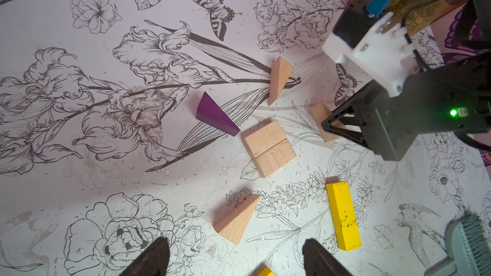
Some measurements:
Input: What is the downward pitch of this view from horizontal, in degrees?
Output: 66
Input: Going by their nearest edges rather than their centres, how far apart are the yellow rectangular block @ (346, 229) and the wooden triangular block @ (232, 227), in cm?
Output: 12.2
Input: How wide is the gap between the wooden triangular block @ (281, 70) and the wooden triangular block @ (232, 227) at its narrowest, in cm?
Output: 13.0
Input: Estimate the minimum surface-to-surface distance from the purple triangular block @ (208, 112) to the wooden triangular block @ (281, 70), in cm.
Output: 7.4
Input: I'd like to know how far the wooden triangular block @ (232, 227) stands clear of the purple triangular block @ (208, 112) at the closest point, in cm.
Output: 7.6
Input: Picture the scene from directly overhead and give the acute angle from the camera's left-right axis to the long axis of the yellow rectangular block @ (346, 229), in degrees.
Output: 81
